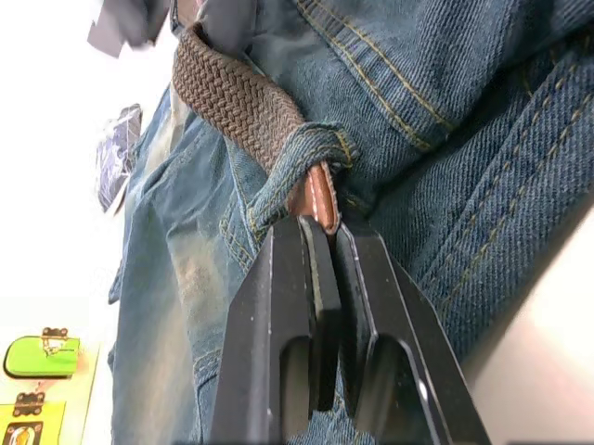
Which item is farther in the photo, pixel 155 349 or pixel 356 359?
pixel 155 349

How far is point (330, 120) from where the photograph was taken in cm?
11.2

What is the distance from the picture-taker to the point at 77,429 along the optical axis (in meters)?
0.445

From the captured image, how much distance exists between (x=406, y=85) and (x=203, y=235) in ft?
0.500

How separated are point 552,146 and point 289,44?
0.341ft

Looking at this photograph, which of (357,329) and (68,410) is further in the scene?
(68,410)

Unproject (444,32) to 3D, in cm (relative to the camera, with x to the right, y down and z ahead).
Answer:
(3.5, -4.5, 8.6)

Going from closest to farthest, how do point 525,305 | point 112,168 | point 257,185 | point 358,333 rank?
point 358,333 → point 525,305 → point 257,185 → point 112,168

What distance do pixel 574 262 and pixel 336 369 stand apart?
5.7 centimetres

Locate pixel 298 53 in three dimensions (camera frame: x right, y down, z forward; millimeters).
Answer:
(1, -64, 140)

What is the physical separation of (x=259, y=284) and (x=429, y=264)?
49 millimetres

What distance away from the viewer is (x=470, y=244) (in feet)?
0.282

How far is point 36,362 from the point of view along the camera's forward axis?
459mm

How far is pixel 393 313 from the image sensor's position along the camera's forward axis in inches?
2.37

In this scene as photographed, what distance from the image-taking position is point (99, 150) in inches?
27.41

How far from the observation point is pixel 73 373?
0.469 meters

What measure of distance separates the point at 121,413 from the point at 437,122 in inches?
11.88

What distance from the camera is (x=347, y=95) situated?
110mm

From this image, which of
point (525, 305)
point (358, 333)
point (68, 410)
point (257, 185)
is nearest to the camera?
point (358, 333)

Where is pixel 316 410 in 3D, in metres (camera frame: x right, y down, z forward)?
(0.004, 0.034, 0.066)

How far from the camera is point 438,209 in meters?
0.093

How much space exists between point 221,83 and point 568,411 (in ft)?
0.459
